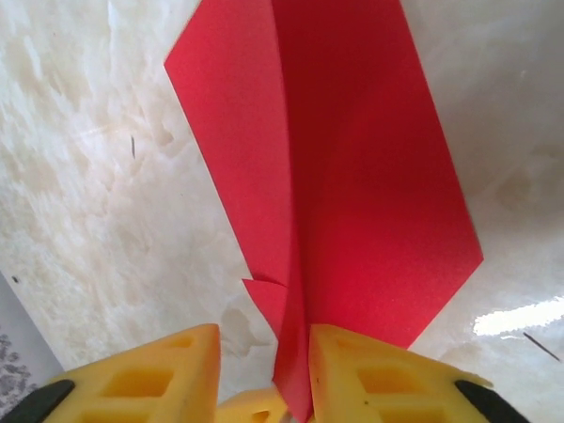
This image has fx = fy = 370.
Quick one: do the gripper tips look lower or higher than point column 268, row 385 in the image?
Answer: higher
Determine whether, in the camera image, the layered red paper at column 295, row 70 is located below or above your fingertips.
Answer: above
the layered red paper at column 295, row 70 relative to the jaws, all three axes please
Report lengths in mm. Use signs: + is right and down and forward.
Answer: (9, -60, 50)
